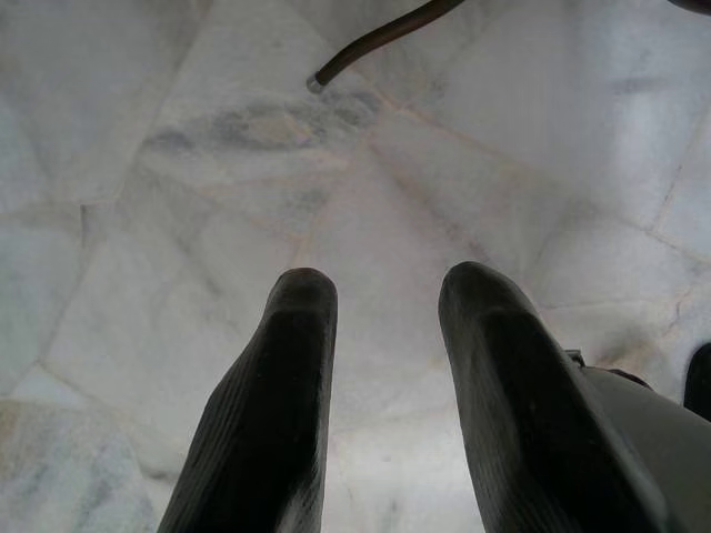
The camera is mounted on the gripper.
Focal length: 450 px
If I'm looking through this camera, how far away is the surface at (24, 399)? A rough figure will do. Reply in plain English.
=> It's about 756mm away.
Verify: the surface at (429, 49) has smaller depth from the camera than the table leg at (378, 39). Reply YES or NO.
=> NO.
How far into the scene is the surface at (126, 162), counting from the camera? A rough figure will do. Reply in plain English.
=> 735mm or so.
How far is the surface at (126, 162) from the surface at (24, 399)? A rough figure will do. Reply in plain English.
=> About 433mm, straight-line.
